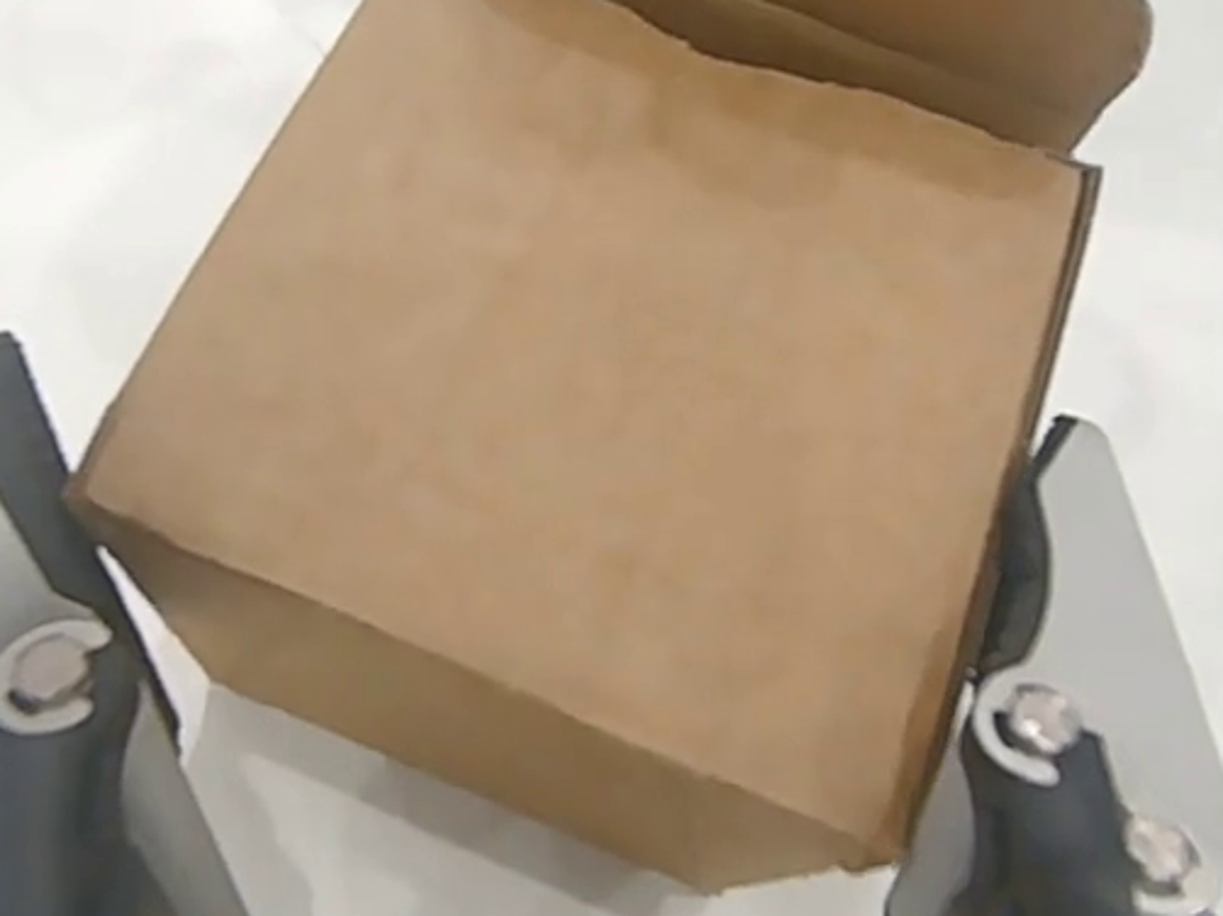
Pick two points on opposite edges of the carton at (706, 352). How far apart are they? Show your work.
Physical size ≈ 8.1 cm
Edge pixels: (255, 174), (1014, 474)
Size in the image = sqrt((1014 - 255)^2 + (474 - 174)^2) = 816 px
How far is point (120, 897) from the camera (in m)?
0.077
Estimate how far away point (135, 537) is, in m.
0.100
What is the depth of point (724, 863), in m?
0.134
